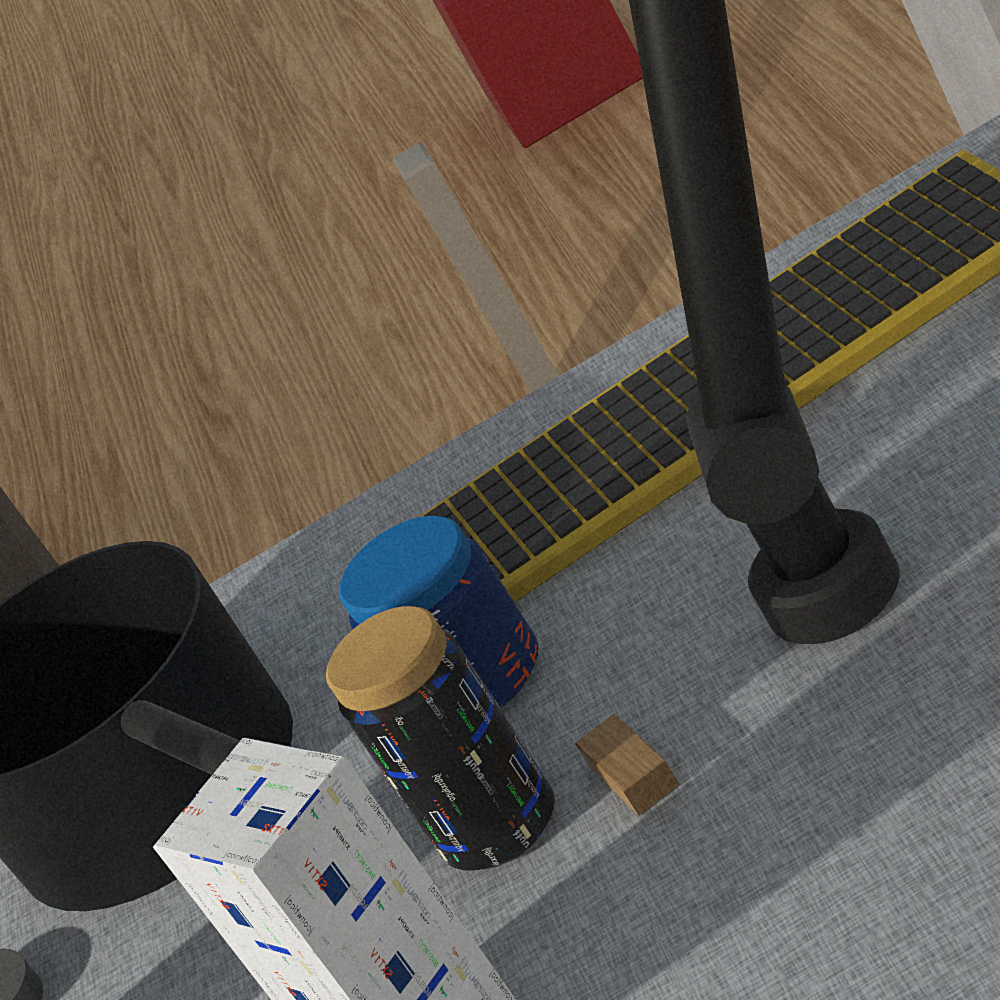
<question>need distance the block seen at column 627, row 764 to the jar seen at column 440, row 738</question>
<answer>Roughly 0.11 m.</answer>
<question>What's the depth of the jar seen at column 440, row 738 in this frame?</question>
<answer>Roughly 1.41 m.</answer>
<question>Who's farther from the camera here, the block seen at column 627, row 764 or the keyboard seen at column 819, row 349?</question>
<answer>The keyboard.</answer>
